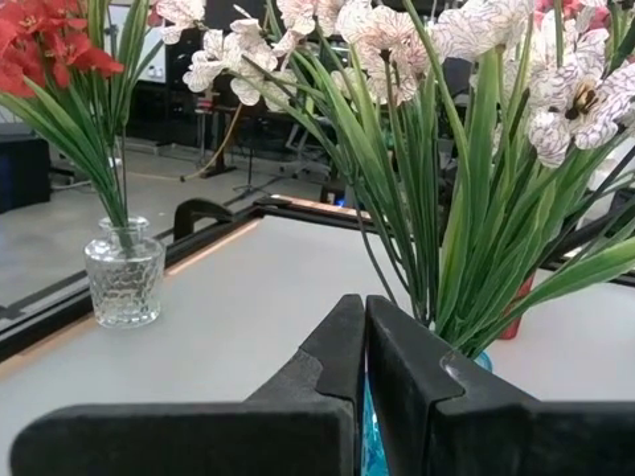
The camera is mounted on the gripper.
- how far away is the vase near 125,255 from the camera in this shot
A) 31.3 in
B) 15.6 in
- B) 15.6 in
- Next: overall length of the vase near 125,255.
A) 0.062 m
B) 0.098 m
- B) 0.098 m
